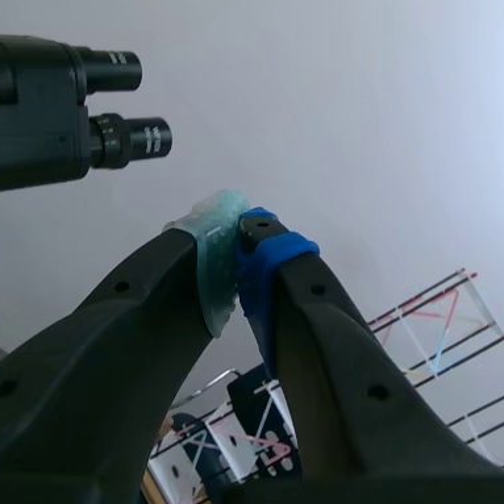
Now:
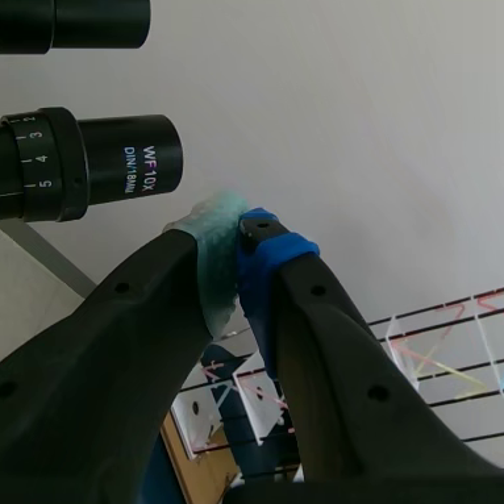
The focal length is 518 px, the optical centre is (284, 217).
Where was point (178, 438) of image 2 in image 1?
[162, 500]
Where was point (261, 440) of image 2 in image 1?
[242, 479]
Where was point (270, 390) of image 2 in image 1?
[241, 436]
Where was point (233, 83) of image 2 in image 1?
[166, 166]
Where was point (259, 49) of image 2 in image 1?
[184, 134]
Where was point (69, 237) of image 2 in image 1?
[26, 337]
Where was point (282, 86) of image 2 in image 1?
[207, 162]
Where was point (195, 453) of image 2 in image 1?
out of view
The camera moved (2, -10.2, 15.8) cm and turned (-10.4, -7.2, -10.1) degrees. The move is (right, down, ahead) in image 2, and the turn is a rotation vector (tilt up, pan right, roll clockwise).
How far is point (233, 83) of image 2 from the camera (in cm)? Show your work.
Same point in image 1: (166, 166)
Lens distortion: small
Corrected for the turn = (166, 166) rotated by (10.4, 7.2, 10.1) degrees = (249, 56)
Shift in y = 56 - 83 = -27 px
Pixels from centre = 56 - 217 = -161 px
Depth = (focal length * move down - pixels from centre * move ahead) / shift = (518 * (-10.2) - (-161) * 15.8) / (-27) = (-5283.6 - (-2543.8)) / (-27) = -2739.8 / (-27) = 101.5 cm
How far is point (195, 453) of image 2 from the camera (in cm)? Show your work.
Same point in image 1: out of view, so can't triangulate
Estimated depth ~ 112.0 cm
